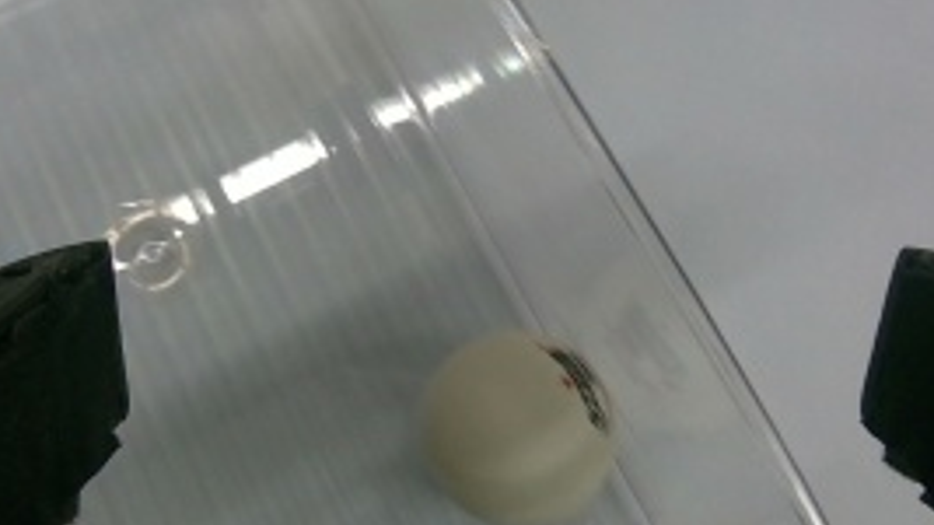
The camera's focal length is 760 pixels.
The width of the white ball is 4.0 centimeters.
